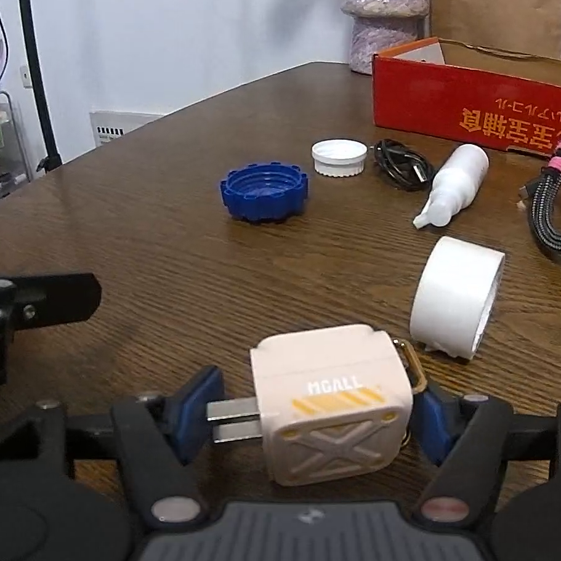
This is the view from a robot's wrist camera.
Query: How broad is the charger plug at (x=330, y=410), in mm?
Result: 55 mm.
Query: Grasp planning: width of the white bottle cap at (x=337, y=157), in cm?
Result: 3.8 cm.
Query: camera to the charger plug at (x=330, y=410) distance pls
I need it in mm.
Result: 108 mm.
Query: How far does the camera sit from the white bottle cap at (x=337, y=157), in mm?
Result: 325 mm.
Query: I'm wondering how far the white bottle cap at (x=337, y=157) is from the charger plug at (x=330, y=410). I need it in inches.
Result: 9.7 in.
